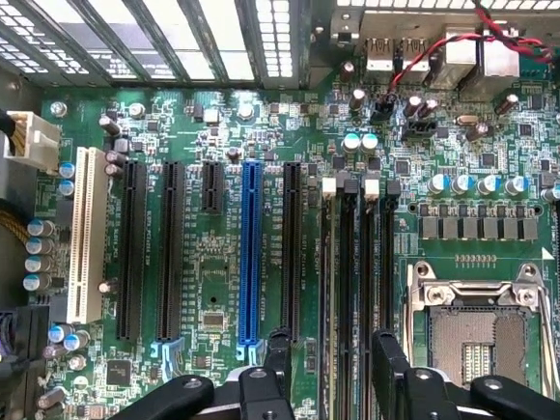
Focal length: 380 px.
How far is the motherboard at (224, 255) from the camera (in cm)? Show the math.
Physical span ≈ 26.6 cm
Endpoints: (45, 256), (558, 254)
Span in pixels = sqrt((558 - 45)^2 + (256 - 254)^2) = 513 px
Distance from the camera = focal length * physical span / span in pixels = 380 * 26.6 / 513 = 19.7 cm
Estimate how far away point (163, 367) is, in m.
0.18
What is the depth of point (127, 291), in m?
0.19
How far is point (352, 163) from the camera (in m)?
0.20
